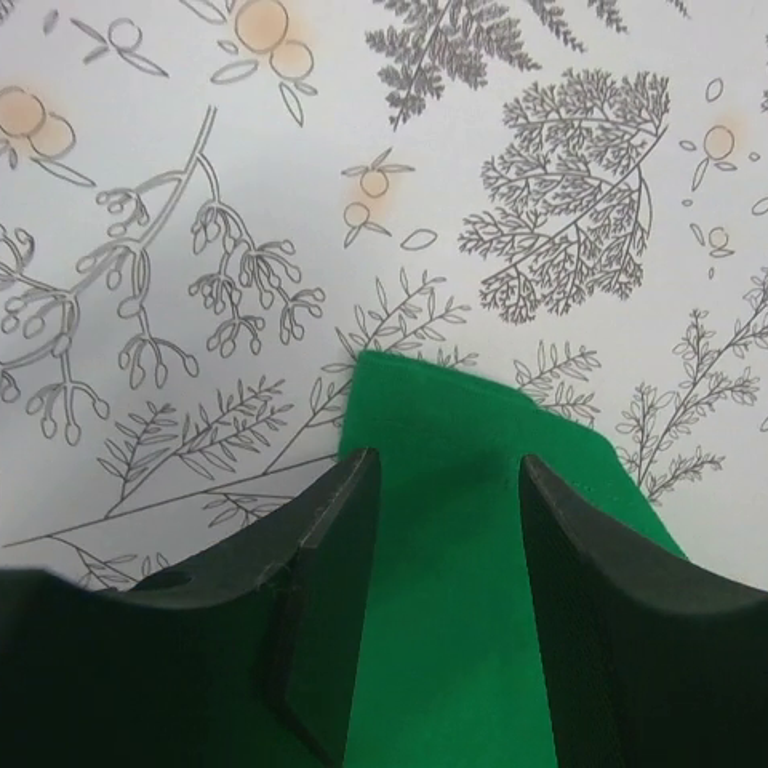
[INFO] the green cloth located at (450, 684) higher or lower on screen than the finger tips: lower
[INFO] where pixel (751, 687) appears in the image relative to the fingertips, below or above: below
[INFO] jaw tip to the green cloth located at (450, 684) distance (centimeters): 6.8
